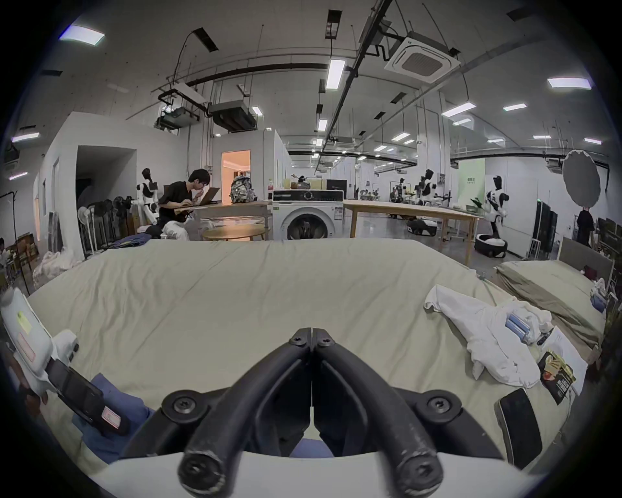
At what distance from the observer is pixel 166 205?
1492 mm

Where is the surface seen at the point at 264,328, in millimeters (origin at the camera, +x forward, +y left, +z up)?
(352, 96, -164)

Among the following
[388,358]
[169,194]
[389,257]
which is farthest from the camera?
[169,194]

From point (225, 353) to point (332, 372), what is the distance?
0.970ft

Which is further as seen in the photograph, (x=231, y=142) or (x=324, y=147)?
(x=324, y=147)

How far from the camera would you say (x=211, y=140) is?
17.235ft

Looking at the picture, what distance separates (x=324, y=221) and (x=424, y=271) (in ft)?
3.438

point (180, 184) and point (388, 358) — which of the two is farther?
point (180, 184)

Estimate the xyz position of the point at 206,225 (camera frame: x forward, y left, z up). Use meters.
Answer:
(1.860, 1.186, 0.266)

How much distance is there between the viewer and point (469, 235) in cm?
170.9

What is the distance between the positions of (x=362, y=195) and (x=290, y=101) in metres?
5.396

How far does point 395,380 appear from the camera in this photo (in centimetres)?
22.5

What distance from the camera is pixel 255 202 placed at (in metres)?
1.643

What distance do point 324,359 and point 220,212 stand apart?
181.6 cm

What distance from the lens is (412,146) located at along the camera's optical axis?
686.2 cm

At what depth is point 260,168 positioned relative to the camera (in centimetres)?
586.8

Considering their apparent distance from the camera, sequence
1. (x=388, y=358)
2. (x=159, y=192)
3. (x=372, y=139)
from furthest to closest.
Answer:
1. (x=372, y=139)
2. (x=159, y=192)
3. (x=388, y=358)

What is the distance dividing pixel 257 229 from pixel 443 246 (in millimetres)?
3453

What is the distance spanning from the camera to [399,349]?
0.937 feet

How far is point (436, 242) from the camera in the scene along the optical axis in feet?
11.049

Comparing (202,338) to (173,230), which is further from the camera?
(173,230)

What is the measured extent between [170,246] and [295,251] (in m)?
0.720

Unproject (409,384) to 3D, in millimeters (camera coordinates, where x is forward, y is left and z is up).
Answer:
(211, -155, -213)
